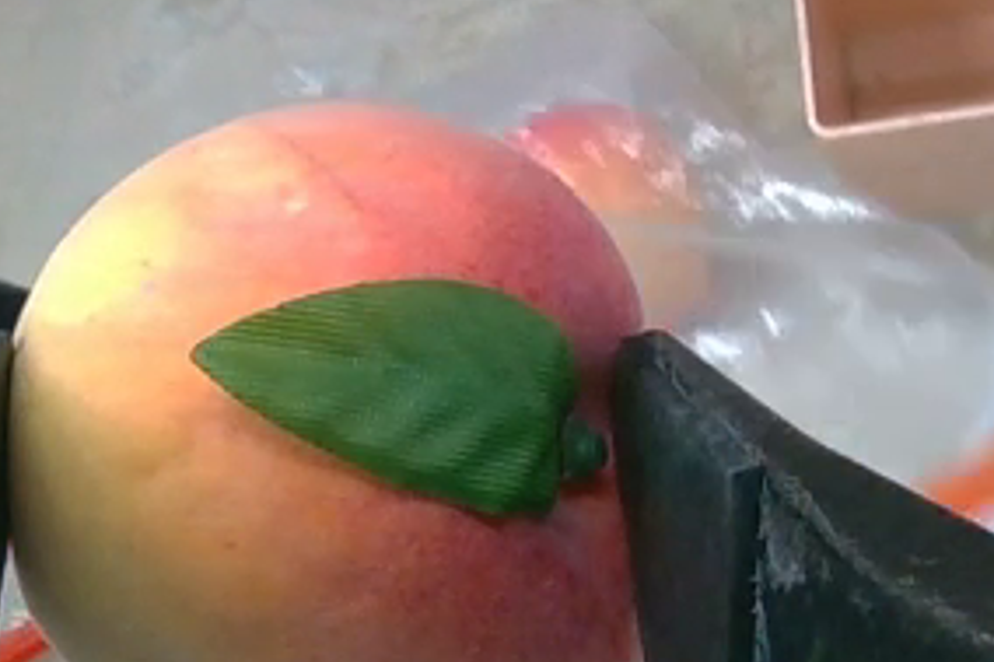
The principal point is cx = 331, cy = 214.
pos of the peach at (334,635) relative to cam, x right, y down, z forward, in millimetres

(0, 38, 124)

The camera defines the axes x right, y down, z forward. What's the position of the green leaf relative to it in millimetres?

(10, 16, 126)

